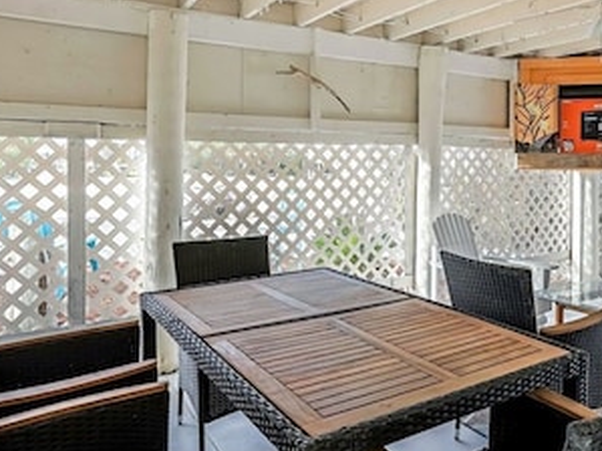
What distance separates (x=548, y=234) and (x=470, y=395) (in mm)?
4475

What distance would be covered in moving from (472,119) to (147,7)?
3024mm

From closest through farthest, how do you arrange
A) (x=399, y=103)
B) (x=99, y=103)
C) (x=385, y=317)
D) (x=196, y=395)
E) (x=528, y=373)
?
(x=528, y=373) < (x=385, y=317) < (x=196, y=395) < (x=99, y=103) < (x=399, y=103)

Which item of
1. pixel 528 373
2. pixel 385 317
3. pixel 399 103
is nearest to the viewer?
pixel 528 373

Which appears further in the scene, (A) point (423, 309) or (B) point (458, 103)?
(B) point (458, 103)

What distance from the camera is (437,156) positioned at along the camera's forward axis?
15.0 feet

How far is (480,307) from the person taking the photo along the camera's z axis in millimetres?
2785

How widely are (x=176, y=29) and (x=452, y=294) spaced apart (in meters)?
2.44

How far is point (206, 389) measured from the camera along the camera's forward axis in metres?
2.68

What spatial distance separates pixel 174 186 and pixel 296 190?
0.97 meters

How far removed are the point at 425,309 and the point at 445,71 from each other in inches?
114

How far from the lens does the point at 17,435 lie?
178 centimetres

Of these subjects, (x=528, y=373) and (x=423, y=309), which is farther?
(x=423, y=309)

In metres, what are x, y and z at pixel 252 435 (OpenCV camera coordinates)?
(-0.22, 1.12, 3.16)

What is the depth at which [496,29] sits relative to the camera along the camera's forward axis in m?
4.06

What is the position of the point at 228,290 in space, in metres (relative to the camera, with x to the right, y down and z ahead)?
(-0.33, 0.31, 2.85)

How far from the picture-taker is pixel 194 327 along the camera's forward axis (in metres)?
2.24

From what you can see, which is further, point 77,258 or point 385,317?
point 77,258

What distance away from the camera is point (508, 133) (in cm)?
509

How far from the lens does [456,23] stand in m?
4.08

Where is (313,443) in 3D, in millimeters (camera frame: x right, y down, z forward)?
(43, 507, 1350)

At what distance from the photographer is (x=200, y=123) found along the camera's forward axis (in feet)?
12.6

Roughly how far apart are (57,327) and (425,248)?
278 cm
